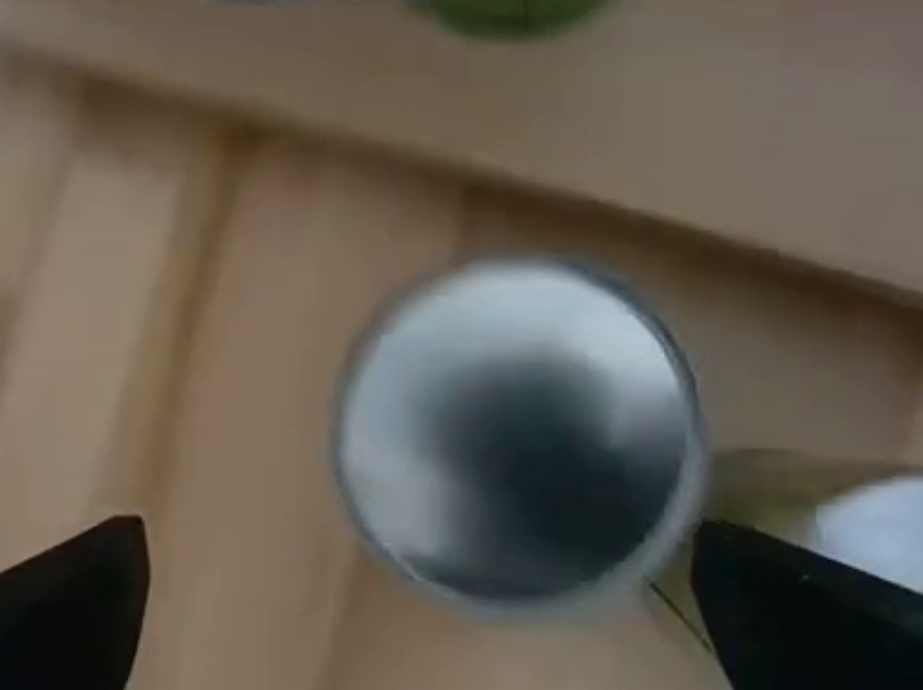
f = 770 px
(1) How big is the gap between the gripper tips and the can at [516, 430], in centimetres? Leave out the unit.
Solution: 3.9
